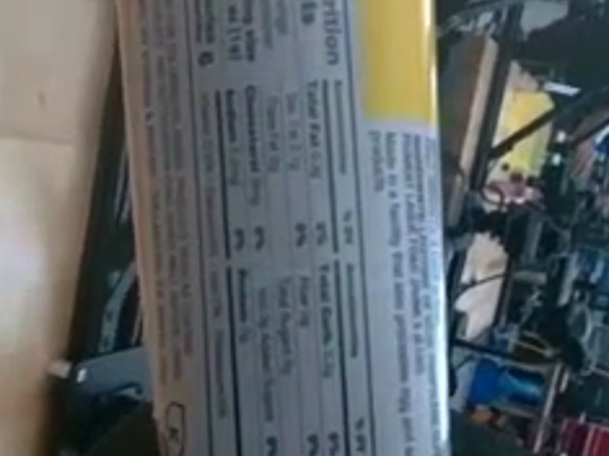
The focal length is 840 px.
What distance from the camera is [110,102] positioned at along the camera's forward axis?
587 mm

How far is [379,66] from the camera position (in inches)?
3.38

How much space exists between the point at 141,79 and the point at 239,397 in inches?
1.37

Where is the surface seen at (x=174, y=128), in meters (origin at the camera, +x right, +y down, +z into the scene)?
(-0.013, -0.010, 0.085)

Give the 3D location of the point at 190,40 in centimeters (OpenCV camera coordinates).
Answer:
(-1.2, -1.9, 8.5)

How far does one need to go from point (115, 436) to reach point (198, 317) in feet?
0.055

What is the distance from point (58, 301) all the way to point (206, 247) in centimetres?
52.3

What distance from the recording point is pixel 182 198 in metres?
0.084

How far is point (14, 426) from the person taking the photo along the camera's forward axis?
1.823 ft

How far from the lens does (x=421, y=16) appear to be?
9.1 centimetres

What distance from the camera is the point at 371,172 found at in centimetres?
8.4

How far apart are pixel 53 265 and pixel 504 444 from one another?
0.510 m

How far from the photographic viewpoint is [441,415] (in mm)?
88

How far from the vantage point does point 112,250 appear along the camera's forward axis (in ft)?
1.943

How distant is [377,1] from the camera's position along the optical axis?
0.087m

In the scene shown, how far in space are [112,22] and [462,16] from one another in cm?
22.8

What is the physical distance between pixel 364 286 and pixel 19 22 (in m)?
0.457

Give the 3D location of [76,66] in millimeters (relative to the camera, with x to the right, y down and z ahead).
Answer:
(-149, -105, 545)
